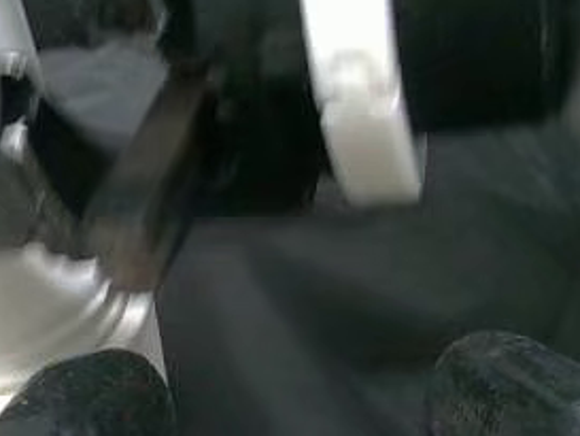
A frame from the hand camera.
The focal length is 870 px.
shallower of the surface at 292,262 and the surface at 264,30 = The surface at 264,30.
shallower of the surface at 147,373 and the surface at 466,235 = The surface at 147,373.
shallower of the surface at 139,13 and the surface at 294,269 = The surface at 139,13.
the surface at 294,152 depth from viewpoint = 11.6 cm.
